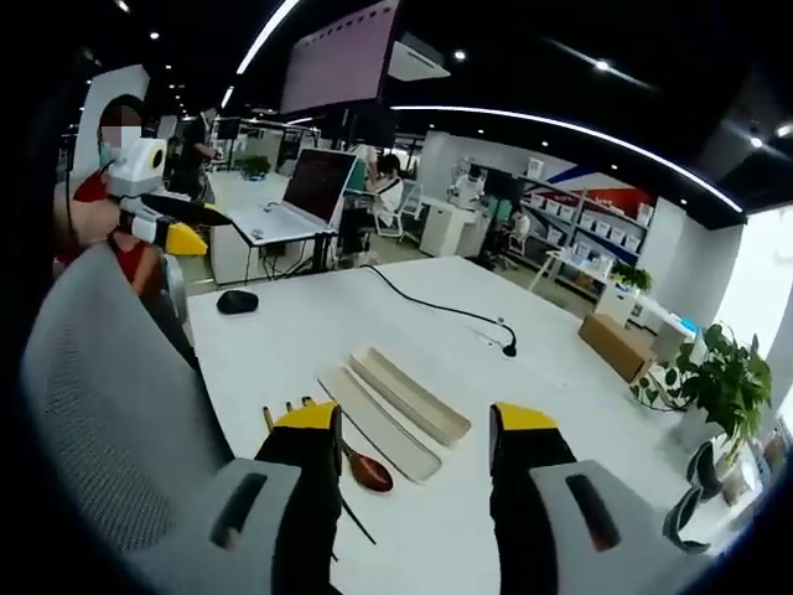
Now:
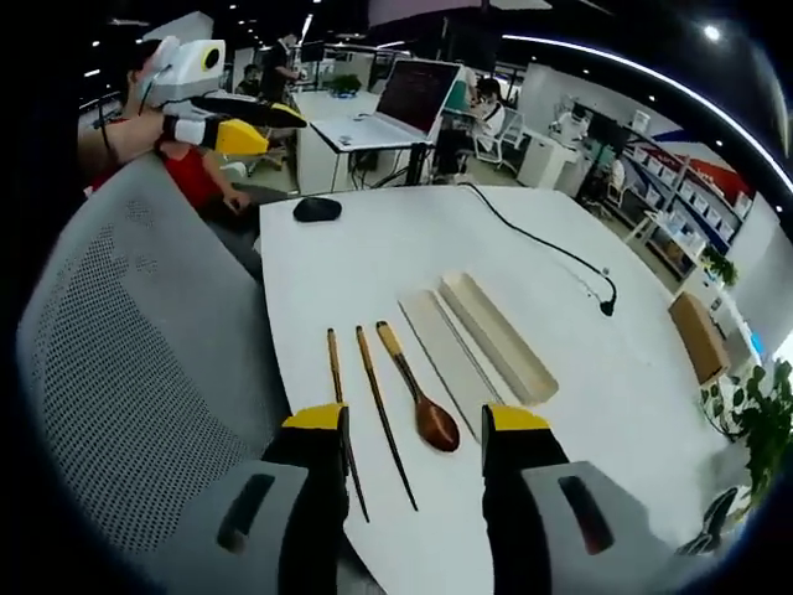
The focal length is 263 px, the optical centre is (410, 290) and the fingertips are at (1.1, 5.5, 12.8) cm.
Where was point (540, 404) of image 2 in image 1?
[458, 440]
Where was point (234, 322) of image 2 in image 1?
[178, 400]
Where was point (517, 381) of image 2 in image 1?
[431, 427]
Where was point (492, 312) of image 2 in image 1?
[399, 376]
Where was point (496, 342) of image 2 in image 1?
[407, 400]
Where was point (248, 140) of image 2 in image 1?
[190, 243]
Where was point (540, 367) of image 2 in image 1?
[451, 412]
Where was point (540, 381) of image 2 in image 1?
[453, 423]
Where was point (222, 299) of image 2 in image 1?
[166, 380]
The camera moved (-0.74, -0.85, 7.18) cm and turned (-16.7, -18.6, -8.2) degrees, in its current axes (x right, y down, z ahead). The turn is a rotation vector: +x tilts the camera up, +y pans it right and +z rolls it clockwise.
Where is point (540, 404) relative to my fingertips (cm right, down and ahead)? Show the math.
Match in image 1: (458, 440)
Lens distortion: too large to triangulate
Estimated depth ≈ 29.7 cm
Right of the camera ≈ 17.5 cm
Down from the camera ≈ 15.4 cm
From the fingertips = (right, down, depth) - fingertips = (17.5, 15.4, 29.7) - (1.1, 5.5, 12.8) = (16.4, 9.9, 16.9) cm
Would the fingertips close on that exact spot? no
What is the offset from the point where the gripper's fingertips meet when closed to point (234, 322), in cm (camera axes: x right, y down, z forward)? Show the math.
Match in image 1: (178, 400)
Lens distortion: too large to triangulate
Estimated depth ≈ 25.4 cm
Right of the camera ≈ -20.4 cm
Down from the camera ≈ 3.8 cm
From the fingertips = (right, down, depth) - fingertips = (-20.4, 3.8, 25.4) - (1.1, 5.5, 12.8) = (-21.5, -1.7, 12.6) cm
Would the fingertips close on that exact spot? no
